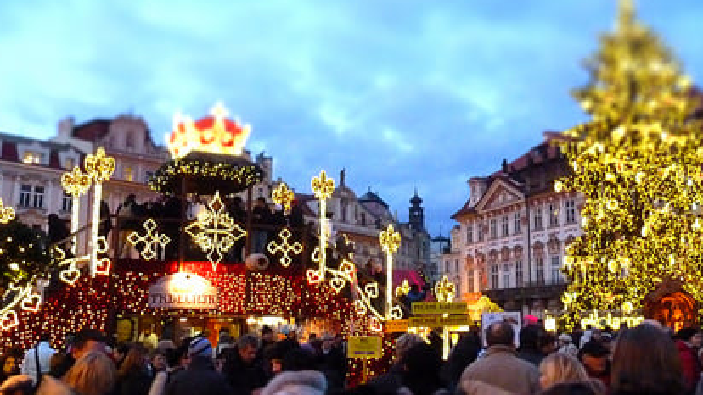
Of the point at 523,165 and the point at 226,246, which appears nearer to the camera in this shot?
the point at 226,246

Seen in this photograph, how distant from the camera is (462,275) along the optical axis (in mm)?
57402

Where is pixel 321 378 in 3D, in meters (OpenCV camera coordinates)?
(-0.22, 1.38, 5.51)

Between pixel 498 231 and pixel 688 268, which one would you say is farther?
pixel 498 231

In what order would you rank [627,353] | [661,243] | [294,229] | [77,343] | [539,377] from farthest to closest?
[294,229], [661,243], [77,343], [539,377], [627,353]

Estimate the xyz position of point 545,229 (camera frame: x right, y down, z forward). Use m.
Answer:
(13.16, 2.19, 48.51)

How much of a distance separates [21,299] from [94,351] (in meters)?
10.3

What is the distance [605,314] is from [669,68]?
36.2 feet

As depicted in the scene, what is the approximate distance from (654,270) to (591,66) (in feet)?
29.5

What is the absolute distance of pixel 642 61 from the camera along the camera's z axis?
17.4ft

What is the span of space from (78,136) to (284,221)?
41903 mm

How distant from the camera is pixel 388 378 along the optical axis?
7.46m

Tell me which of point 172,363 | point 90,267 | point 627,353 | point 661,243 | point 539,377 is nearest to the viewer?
point 627,353

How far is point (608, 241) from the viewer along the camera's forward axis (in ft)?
44.4

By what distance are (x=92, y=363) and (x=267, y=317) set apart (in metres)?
13.3

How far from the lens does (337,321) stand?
711 inches

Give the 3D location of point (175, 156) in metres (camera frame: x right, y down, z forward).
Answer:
(-4.46, -1.04, 18.66)

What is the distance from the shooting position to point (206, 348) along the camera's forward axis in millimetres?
9023

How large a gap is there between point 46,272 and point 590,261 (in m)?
10.7

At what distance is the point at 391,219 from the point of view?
72.4 m

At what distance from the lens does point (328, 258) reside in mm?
19585

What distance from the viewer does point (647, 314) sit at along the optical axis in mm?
13707

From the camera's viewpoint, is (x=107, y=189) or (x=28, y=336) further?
(x=107, y=189)
